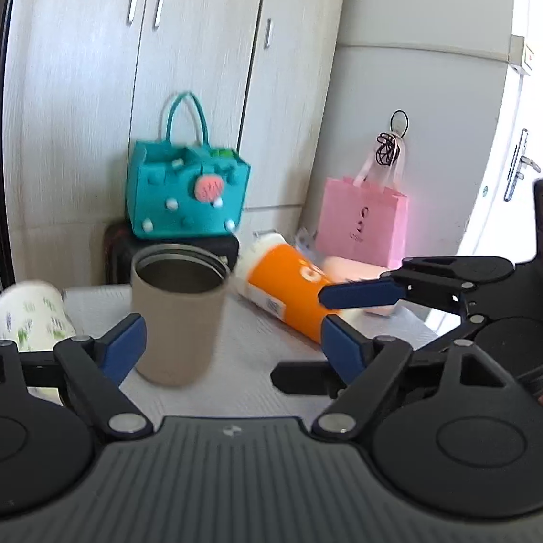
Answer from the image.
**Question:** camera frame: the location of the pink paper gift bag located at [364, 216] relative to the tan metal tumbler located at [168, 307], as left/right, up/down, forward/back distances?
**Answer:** Right by 45.3 centimetres, up by 11.1 centimetres and forward by 78.2 centimetres.

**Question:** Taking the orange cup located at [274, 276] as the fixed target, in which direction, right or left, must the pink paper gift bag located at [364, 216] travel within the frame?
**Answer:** Left.

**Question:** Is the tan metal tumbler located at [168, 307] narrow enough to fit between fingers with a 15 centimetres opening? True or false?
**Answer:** True.

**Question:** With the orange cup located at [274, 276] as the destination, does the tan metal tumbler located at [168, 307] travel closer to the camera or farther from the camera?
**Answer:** Farther.

